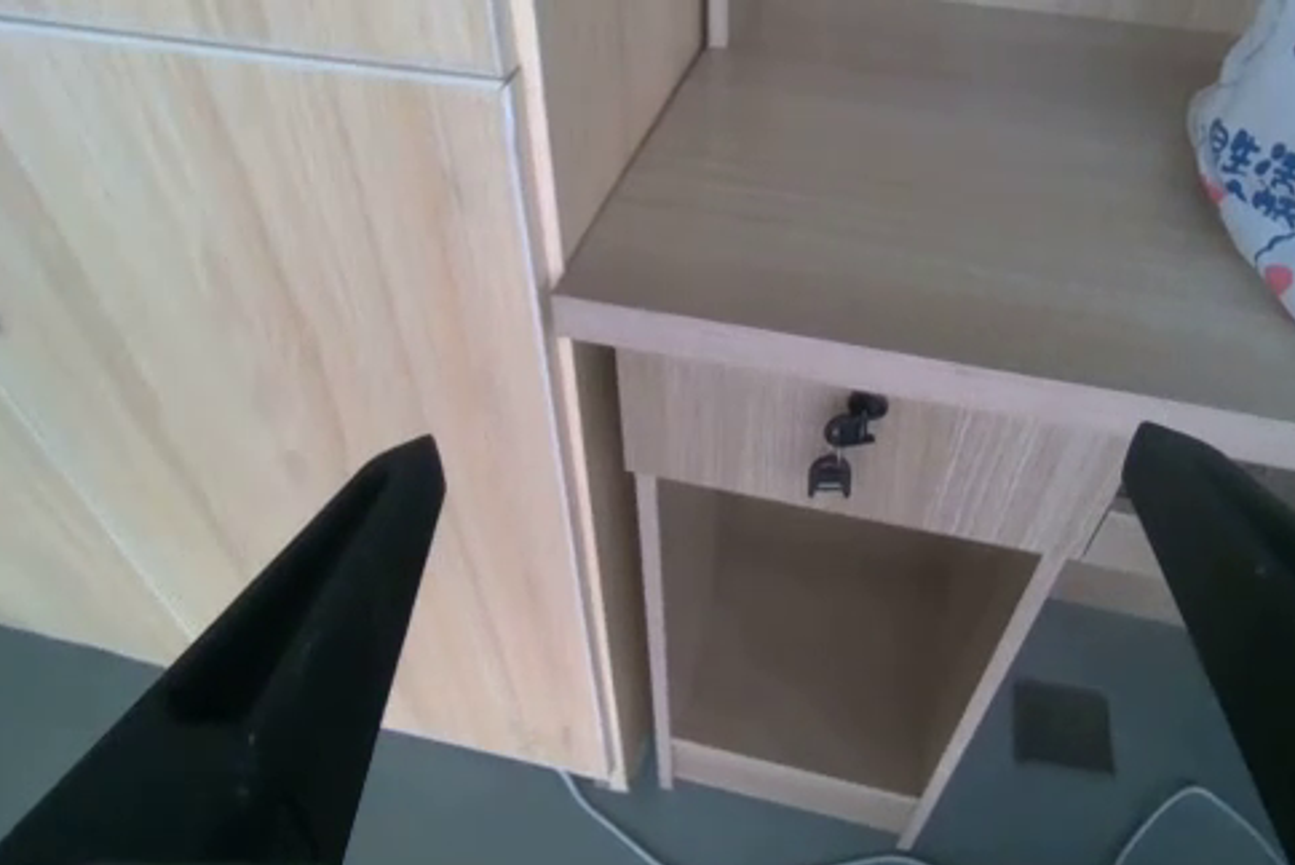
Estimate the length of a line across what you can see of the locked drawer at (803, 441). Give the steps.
Actual span ≈ 28.5 cm
Edges: (621, 406), (1107, 500)
Apparent span = sqrt((1107 - 621)^2 + (500 - 406)^2) = 495 px
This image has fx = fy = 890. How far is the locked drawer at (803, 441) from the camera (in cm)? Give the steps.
Depth = focal length * actual span / apparent span = 890 * 28.5 / 495 = 51.2 cm
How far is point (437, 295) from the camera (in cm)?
48.5
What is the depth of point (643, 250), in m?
0.49
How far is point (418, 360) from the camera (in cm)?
52.7
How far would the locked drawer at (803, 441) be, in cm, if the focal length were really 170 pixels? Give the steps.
Depth = focal length * actual span / apparent span = 170 * 28.5 / 495 = 9.8 cm
